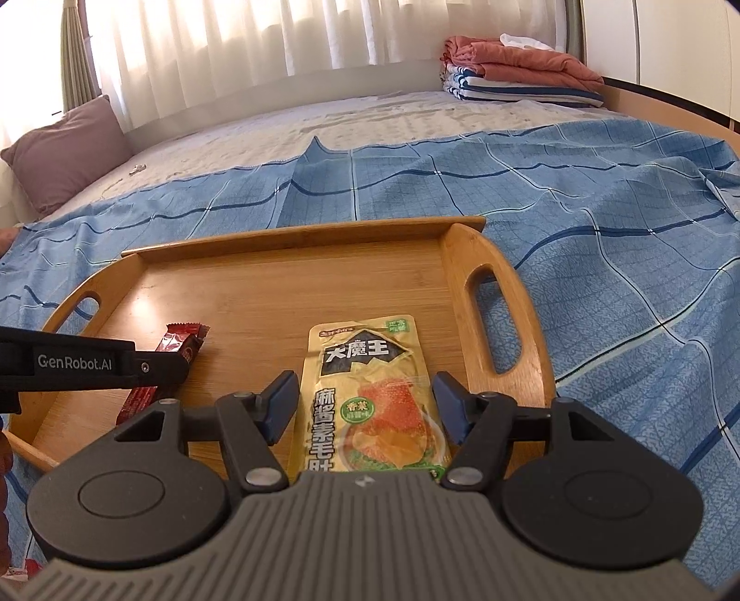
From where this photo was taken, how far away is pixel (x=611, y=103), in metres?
0.884 metres
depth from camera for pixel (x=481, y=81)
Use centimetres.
91.9 centimetres
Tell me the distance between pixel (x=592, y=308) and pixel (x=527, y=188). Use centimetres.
20.8 centimetres
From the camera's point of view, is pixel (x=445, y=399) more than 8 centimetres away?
yes
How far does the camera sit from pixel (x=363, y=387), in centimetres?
16.9 centimetres
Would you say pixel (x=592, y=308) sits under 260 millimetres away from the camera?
yes
